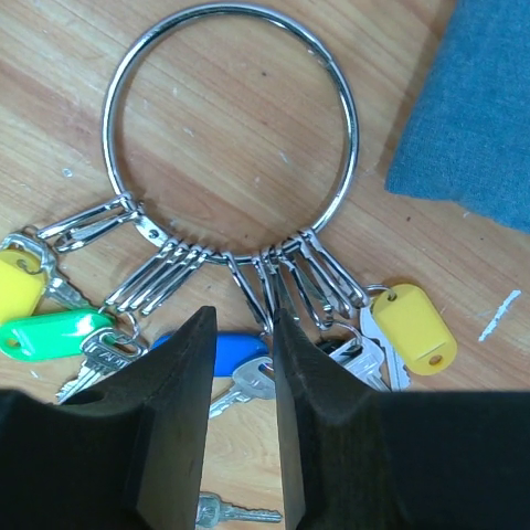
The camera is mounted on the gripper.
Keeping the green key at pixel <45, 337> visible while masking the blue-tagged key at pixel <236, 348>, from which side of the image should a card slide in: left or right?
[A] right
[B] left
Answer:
[A] right
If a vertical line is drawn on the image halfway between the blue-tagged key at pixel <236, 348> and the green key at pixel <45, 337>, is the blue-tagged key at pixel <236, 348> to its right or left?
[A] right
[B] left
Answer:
[A] right
